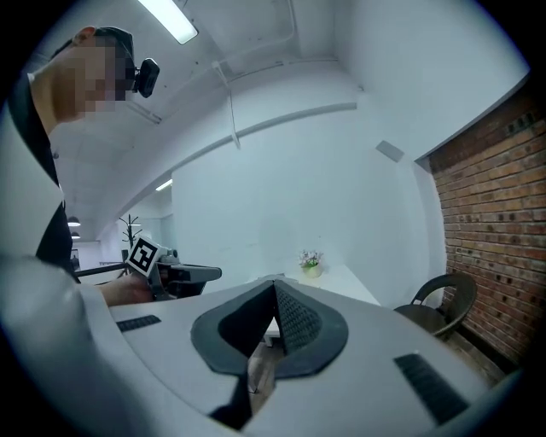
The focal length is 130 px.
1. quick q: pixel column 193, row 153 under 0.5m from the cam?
no
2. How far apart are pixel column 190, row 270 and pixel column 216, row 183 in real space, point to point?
1.19m
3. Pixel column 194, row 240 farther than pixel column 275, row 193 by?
0.19m
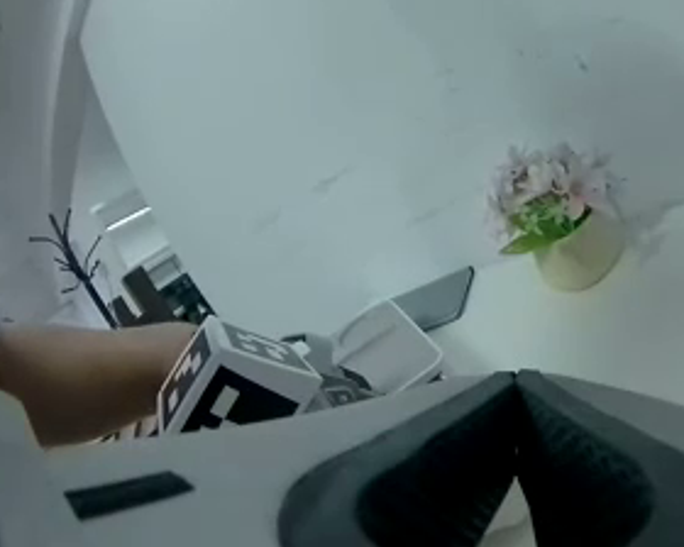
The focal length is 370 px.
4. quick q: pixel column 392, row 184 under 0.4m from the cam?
no
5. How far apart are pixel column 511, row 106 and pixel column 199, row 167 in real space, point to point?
0.96m
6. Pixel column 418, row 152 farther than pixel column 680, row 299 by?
0.35m
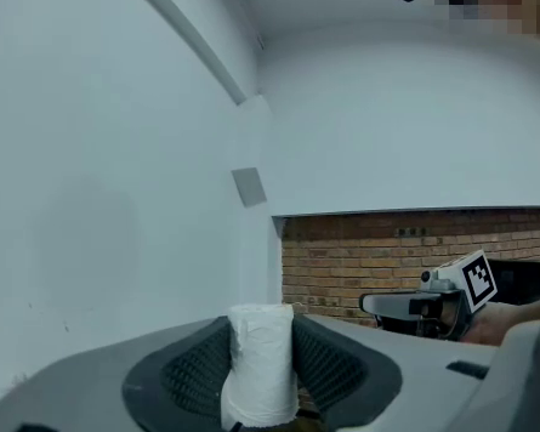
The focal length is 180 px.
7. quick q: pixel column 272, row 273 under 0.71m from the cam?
no
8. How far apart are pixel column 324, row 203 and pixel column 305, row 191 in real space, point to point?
0.13m
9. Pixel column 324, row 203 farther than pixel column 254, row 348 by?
0.89m
